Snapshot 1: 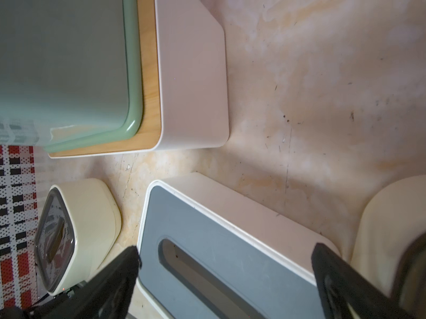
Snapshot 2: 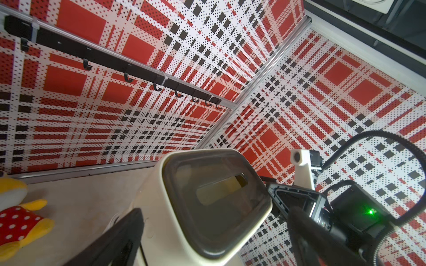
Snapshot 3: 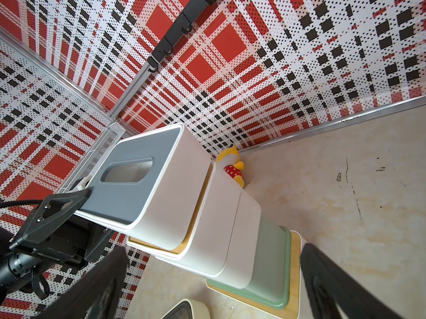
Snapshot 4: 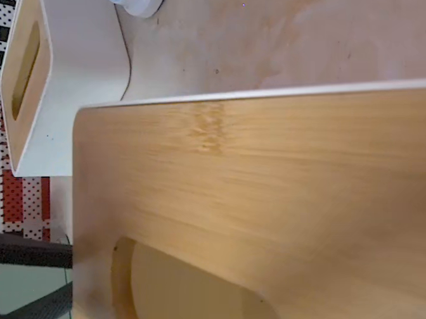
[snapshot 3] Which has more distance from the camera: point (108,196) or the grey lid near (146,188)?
The more distant is point (108,196).

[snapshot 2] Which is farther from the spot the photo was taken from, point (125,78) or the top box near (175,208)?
That's point (125,78).

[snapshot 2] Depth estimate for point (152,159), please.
It's roughly 33.1 in from the lens.

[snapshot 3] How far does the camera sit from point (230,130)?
29.1 in.

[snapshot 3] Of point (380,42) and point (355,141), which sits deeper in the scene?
That's point (355,141).

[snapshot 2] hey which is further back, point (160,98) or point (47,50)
Point (160,98) is further.

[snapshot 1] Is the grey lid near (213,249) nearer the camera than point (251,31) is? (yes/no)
yes

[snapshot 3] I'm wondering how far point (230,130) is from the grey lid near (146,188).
About 23.5 in, straight-line.

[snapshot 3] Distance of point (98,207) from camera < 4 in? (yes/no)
no

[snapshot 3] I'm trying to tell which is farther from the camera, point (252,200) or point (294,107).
Point (294,107) is further.

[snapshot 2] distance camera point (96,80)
15.7 in, roughly.

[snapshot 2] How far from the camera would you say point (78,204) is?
That's 19.5 in.

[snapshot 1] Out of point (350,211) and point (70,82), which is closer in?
Point (70,82) is in front.

